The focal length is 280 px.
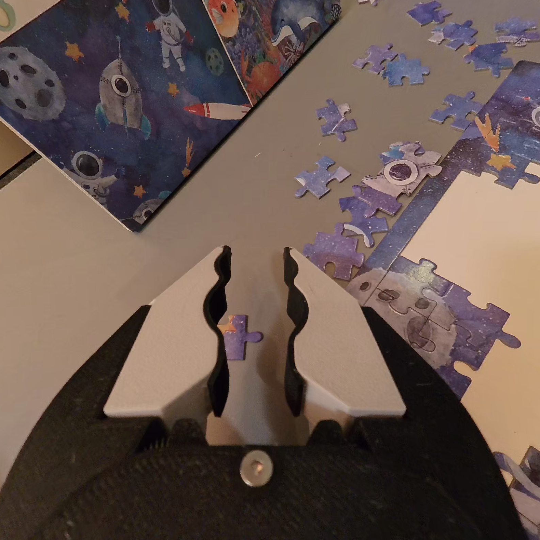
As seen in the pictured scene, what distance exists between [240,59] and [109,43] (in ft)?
0.328

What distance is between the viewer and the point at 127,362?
7.3cm

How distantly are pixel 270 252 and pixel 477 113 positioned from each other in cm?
19.0

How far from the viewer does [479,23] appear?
10.31 inches

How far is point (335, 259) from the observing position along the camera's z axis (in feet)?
0.590

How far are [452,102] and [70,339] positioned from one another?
1.084 feet

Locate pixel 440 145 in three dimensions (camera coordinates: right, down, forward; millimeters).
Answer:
(124, -90, 209)

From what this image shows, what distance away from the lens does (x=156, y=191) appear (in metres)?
0.207

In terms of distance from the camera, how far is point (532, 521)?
0.116 meters

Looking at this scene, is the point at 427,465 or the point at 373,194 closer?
the point at 427,465

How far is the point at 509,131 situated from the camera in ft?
0.677

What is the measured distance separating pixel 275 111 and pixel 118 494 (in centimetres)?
27.0

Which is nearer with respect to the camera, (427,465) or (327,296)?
(427,465)

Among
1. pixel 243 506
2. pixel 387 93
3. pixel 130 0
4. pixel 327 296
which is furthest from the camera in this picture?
pixel 387 93

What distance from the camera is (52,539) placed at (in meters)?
0.039

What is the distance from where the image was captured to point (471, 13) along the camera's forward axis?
0.885 feet

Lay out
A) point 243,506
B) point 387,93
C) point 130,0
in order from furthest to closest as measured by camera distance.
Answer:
point 387,93, point 130,0, point 243,506

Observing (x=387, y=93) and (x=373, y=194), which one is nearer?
(x=373, y=194)

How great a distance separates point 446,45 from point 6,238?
41.1 centimetres

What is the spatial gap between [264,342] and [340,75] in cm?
24.5

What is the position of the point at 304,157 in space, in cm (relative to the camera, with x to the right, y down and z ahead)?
(2.6, -8.7, 22.1)

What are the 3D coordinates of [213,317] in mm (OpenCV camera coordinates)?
(-20, 17, 95)

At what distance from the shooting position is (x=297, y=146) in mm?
227
